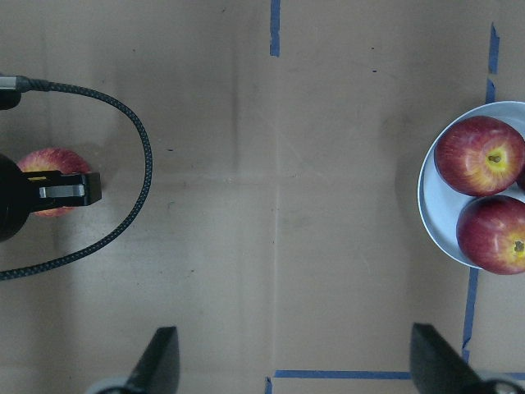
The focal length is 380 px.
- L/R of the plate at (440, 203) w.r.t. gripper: right
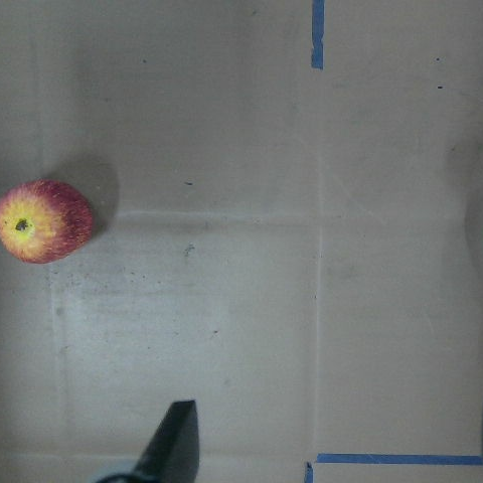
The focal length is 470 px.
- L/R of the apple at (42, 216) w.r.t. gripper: left
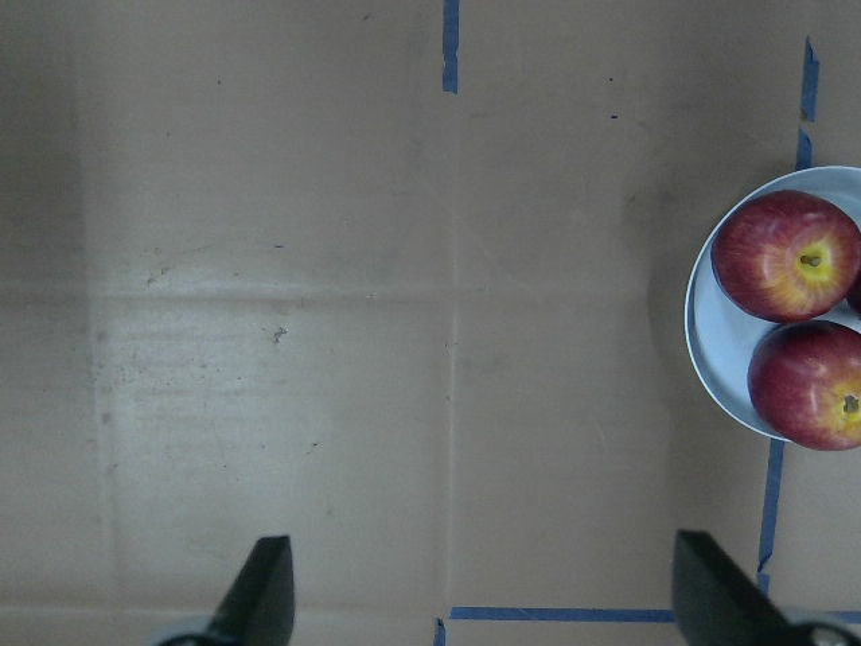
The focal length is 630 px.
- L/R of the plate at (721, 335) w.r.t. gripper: right
